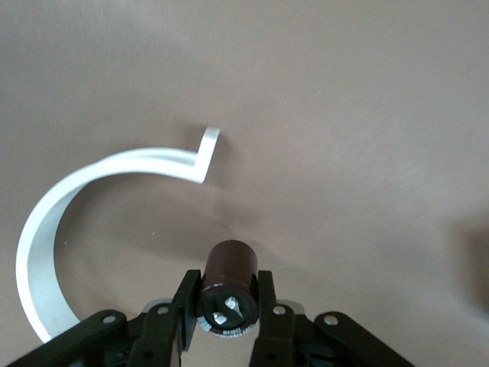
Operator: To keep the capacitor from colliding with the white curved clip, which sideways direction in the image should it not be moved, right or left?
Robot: left
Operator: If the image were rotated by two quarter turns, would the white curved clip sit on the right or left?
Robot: right
